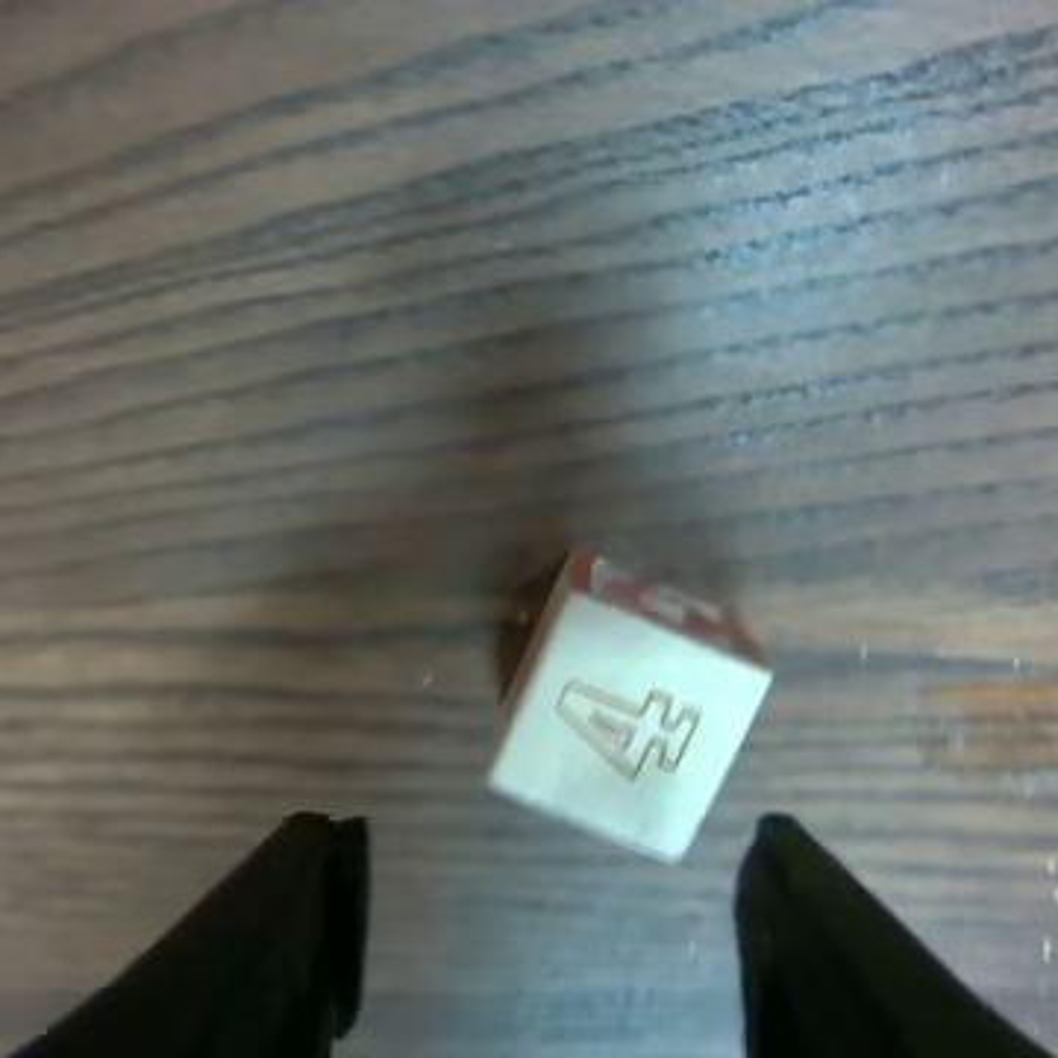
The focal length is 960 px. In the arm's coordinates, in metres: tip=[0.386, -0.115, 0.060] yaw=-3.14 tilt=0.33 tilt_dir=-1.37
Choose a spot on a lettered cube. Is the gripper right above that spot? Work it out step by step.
Lettered cube: pixel (645, 674)
Where the gripper would land: (529, 754)
Gap right in the picture: about 0.015 m
Gap up in the picture: about 0.012 m
Picture right, in the arm's axes = (cos(yaw), sin(yaw)) = (cos(-3.14), sin(-3.14)) = (-1.000, -0.002)
Picture up, in the arm's axes = (-sin(yaw), cos(yaw)) = (0.002, -1.000)
Move = gap right * picture right + gap up * picture up = 0.015 * (-1.000, -0.002) + 0.012 * (0.002, -1.000) = (-0.015, -0.012) m
New position = tip + move = (0.386, -0.115) + (-0.015, -0.012) = (0.371, -0.127) m
Distance to move = sqrt((-0.015)^2 + (-0.012)^2) = 0.019 m
Lined up (within 0.02 m)? 0.019 < 0.02, so yes
